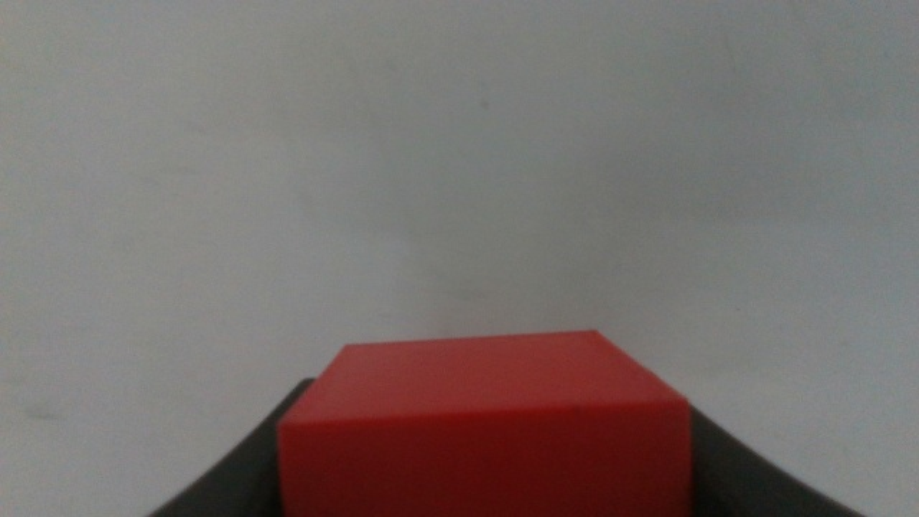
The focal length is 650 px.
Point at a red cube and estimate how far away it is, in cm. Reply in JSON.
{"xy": [481, 424], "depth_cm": 9.6}
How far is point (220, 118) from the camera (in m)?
0.182
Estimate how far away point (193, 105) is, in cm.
18.3
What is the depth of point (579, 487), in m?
0.097
